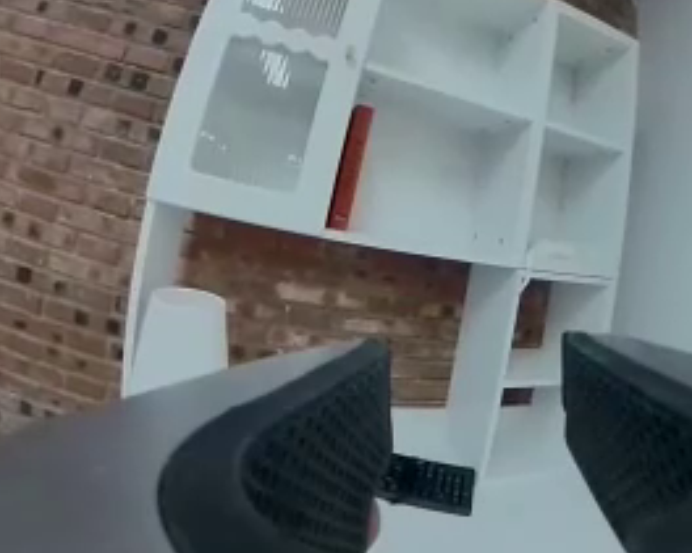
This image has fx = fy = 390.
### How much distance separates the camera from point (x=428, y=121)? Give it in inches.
36.6

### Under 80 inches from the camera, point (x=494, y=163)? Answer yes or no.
Yes.

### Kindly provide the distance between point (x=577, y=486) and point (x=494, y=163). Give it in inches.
32.2

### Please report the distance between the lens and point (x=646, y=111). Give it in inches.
39.8

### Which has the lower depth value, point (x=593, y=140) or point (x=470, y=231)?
point (x=593, y=140)

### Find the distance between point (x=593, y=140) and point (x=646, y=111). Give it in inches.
22.8

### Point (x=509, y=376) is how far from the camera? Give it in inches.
34.8

